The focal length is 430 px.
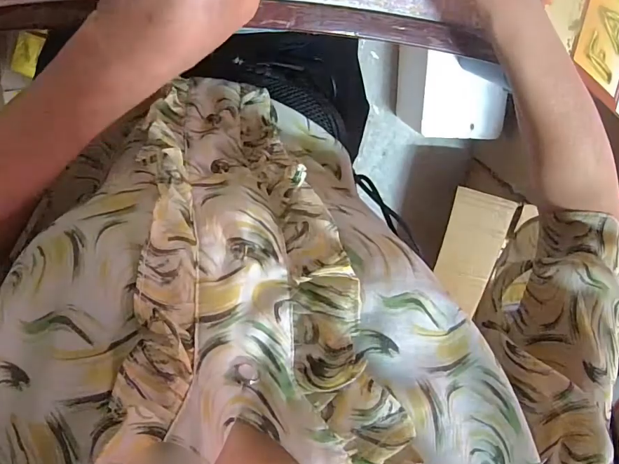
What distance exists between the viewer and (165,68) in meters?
0.197

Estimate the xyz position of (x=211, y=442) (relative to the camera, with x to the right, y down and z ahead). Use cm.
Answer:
(-3.4, 8.2, 15.1)

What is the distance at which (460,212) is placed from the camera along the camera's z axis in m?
1.023

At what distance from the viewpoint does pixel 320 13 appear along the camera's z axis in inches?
10.88

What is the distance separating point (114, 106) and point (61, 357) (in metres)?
0.130

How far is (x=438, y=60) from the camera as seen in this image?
863 millimetres

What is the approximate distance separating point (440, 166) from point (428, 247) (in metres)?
0.263

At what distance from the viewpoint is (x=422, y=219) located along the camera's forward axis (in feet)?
4.081

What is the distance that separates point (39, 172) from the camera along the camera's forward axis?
199 millimetres

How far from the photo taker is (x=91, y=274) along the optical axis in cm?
15.5

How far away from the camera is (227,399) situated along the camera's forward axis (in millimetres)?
164

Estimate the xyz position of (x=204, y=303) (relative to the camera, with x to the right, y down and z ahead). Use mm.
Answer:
(-43, 30, 174)

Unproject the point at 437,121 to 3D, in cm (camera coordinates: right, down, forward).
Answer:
(30.2, -24.2, 94.3)

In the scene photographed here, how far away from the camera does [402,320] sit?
7.94 inches

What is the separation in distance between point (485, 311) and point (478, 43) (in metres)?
0.201
